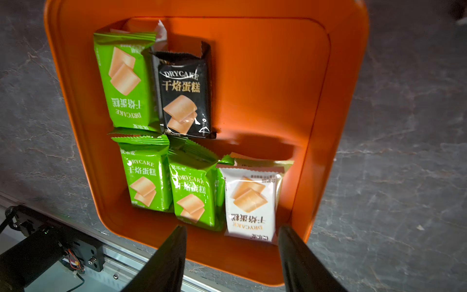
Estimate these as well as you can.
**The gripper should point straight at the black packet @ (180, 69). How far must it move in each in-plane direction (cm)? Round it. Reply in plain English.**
4 cm left and 8 cm up in the end effector's frame.

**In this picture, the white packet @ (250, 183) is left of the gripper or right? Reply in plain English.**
Right.

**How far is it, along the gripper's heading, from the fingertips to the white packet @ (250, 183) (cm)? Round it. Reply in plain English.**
That'd be 5 cm.

